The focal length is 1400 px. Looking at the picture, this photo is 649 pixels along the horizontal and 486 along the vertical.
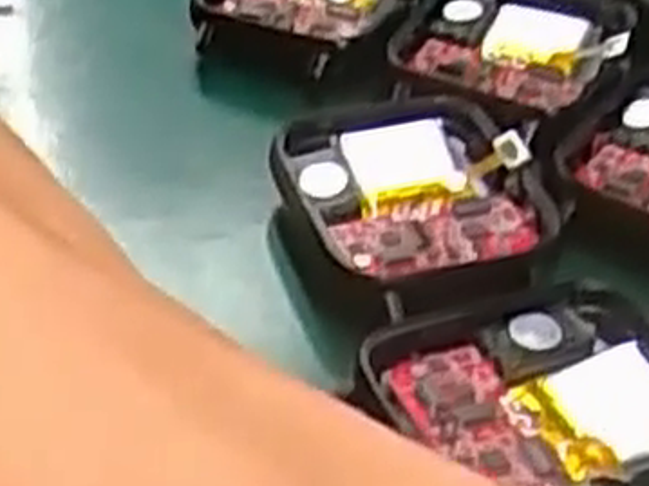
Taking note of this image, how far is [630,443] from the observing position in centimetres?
18.5

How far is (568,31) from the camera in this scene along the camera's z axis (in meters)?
0.259

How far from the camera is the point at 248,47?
0.256 meters

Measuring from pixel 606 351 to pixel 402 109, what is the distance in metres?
0.058

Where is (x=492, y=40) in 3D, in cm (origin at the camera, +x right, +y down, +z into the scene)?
(3.0, -3.6, 25.8)

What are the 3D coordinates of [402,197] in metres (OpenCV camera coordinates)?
(0.012, -0.007, 0.223)

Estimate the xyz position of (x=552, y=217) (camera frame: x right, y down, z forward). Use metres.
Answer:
(0.034, -0.004, 0.217)

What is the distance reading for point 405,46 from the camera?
0.827ft

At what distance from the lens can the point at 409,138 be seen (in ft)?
0.764

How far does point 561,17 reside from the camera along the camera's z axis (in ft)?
0.856

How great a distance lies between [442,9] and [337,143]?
0.045m

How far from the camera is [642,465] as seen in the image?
18.5 cm

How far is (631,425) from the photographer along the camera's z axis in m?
0.187

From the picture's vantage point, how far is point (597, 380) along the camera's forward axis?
0.193m

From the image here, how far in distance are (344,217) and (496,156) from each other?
0.089ft
